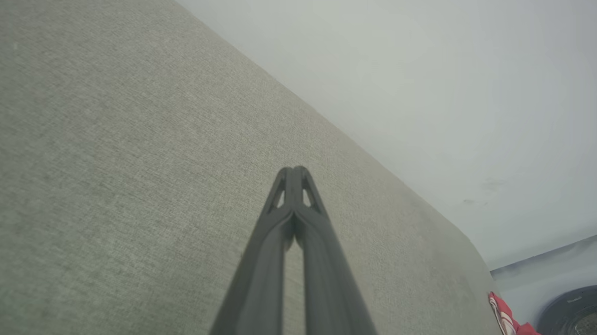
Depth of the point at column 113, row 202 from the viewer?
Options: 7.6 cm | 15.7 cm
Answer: 15.7 cm
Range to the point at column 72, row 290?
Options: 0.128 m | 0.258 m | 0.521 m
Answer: 0.128 m
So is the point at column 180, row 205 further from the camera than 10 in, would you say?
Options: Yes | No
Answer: No
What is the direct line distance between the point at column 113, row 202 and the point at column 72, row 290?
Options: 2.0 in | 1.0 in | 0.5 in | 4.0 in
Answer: 2.0 in
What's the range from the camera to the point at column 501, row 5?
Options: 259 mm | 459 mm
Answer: 459 mm
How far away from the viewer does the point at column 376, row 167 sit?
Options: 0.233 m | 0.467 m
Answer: 0.467 m
